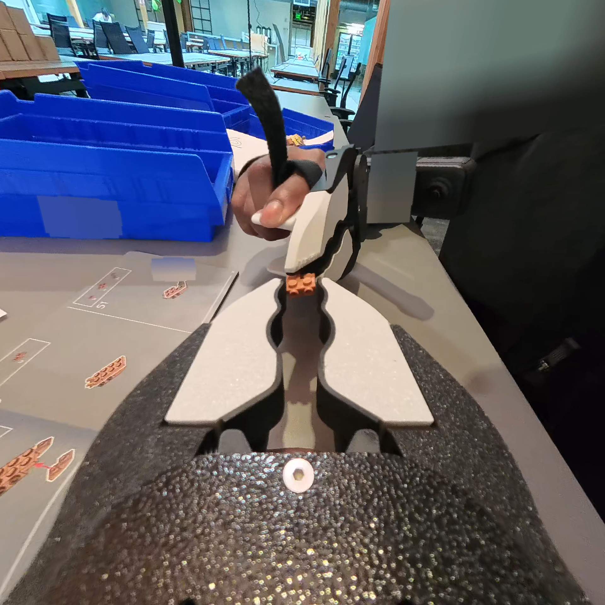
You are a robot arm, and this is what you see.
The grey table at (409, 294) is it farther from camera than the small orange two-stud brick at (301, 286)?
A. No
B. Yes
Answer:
B.
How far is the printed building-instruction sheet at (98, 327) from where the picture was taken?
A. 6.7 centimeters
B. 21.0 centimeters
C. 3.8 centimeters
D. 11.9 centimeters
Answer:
B.
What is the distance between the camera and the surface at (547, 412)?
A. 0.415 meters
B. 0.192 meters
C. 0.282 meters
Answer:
B.
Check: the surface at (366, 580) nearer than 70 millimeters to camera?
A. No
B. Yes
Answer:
B.
